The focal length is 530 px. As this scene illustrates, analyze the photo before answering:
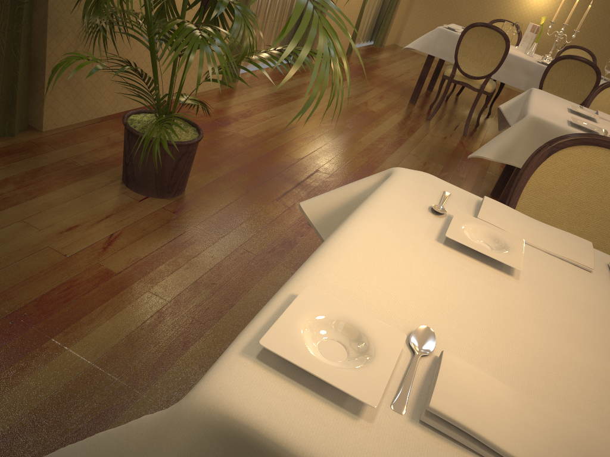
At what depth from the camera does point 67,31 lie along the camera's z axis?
8.06 feet

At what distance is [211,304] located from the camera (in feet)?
6.15

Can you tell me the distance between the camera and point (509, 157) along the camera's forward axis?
263 centimetres

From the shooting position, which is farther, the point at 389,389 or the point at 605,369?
the point at 605,369

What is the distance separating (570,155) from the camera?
1.56m

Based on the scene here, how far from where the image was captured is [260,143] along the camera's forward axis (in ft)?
10.8

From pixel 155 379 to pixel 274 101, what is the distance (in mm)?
2935

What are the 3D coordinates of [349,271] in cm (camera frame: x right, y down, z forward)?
(7, 7, 88)

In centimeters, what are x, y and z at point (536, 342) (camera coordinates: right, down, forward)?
(38, 19, 87)

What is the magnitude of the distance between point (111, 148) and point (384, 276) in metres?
2.12

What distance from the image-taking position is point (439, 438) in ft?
2.06

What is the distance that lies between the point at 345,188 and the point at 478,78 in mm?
3801

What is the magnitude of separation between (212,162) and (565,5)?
6765 mm

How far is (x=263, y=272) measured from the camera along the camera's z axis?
212cm

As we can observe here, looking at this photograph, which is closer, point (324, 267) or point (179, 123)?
point (324, 267)

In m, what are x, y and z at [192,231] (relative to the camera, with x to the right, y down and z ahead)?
(-0.48, 0.01, 2.23)

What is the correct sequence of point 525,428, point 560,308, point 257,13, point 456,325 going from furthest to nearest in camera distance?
point 257,13
point 560,308
point 456,325
point 525,428

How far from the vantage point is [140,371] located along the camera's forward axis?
1.53m

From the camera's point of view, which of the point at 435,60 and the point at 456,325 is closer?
the point at 456,325

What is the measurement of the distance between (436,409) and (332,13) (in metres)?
5.38

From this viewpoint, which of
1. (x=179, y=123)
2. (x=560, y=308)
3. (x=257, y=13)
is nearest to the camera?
(x=560, y=308)

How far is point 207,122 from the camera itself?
10.9 feet

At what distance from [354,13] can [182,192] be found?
4413 mm
